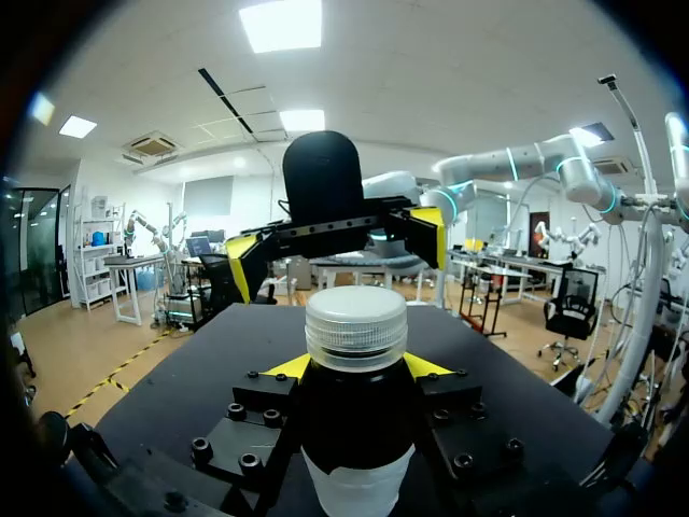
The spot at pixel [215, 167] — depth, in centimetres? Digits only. 346.7
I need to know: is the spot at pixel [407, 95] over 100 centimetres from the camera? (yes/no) yes
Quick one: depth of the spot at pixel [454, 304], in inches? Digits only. 133.6
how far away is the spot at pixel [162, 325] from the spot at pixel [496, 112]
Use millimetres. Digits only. 4523
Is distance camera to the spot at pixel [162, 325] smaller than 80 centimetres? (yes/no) no
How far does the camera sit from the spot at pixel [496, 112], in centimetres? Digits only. 175.8
